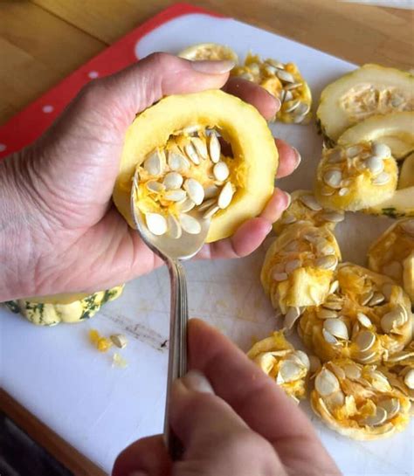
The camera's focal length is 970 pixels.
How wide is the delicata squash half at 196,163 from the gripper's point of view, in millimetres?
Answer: I'd estimate 83 millimetres.
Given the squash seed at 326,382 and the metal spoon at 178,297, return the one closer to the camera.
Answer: The nearer one is the metal spoon.
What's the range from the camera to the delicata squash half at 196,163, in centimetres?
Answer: Around 54.5 centimetres.
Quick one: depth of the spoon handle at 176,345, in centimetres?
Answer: Around 43.9 centimetres.
